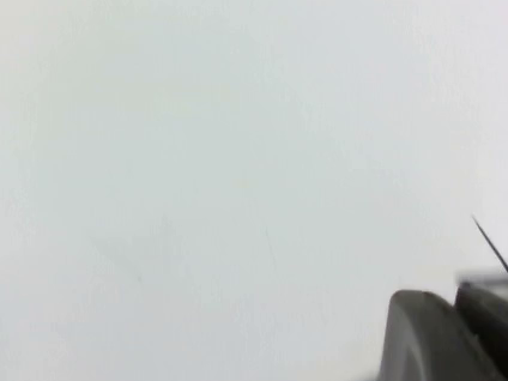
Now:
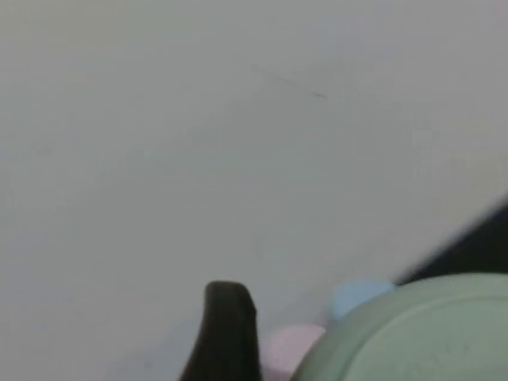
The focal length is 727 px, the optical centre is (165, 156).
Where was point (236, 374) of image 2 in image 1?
on the gripper
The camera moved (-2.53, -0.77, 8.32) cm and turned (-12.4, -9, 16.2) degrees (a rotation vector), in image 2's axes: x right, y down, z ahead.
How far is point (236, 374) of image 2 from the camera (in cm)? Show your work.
Match in image 1: it moves with the camera, so can't triangulate
Estimated depth ≈ 8.7 cm
